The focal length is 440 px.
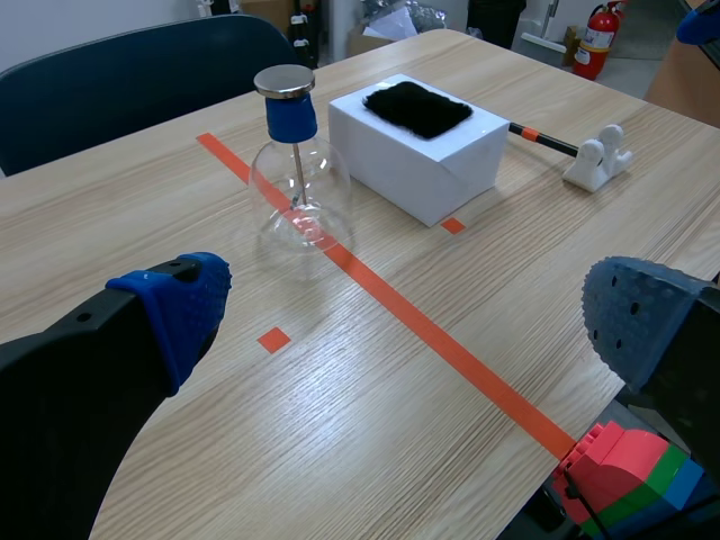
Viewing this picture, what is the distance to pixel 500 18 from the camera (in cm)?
240.4

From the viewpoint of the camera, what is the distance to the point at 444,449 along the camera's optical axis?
0.300 meters

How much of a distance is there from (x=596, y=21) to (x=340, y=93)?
2.154 metres

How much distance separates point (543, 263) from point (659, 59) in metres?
2.953

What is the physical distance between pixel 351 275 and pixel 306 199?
80 mm

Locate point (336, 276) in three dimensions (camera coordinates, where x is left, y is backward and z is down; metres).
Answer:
(0.025, -0.406, -0.002)

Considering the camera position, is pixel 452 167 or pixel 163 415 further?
pixel 452 167

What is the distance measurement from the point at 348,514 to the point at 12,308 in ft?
1.090

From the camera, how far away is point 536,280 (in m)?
0.404

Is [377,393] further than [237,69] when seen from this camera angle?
No

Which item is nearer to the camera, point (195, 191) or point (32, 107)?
point (195, 191)

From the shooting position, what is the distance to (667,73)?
108.4 centimetres

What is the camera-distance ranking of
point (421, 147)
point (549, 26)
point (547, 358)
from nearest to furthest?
point (547, 358) → point (421, 147) → point (549, 26)

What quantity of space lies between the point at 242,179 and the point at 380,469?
1.160 ft

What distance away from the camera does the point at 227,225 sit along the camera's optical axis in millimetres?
452

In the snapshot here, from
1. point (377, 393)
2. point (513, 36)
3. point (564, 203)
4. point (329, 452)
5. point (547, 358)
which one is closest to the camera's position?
point (329, 452)

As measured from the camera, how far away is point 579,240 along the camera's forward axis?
0.441 m

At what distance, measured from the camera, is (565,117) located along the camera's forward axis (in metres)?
0.610

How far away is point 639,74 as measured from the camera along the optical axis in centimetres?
246.1

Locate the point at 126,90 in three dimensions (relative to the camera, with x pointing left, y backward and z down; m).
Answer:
(0.323, -0.596, -0.255)

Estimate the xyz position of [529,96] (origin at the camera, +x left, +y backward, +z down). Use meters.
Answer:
(-0.245, -0.652, -0.270)

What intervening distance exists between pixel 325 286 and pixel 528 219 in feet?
0.743

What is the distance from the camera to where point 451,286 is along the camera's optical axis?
0.399 m
